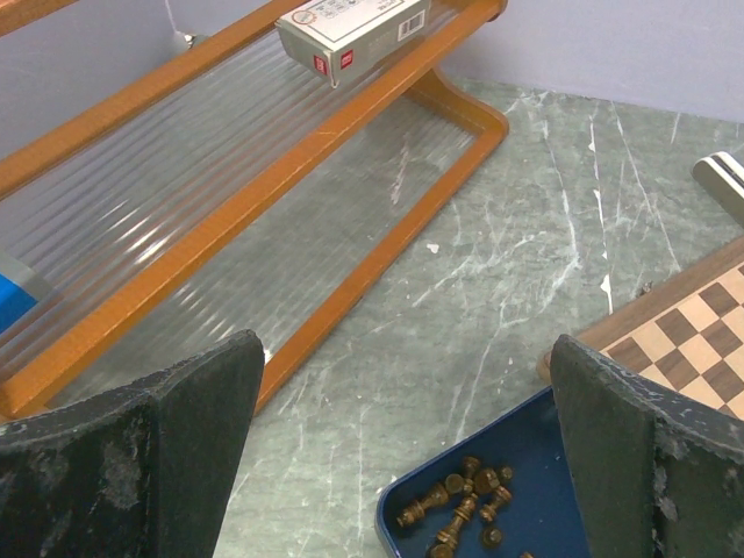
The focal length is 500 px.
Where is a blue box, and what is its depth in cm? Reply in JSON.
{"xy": [520, 442], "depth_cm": 41.3}
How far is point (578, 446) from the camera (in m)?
0.120
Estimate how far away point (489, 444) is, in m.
0.409
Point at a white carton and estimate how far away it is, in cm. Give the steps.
Location: (338, 34)
Opposite edges: (283, 43), (405, 43)
Size in pixels = 405 - 283 = 122 px
Physical size ≈ 9.5 cm
Distance from the camera = focal length · physical size / size in pixels = 500 · 9.5 / 122 = 38.9 cm
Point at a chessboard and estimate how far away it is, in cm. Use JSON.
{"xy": [729, 336], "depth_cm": 46.1}
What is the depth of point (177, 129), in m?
0.371
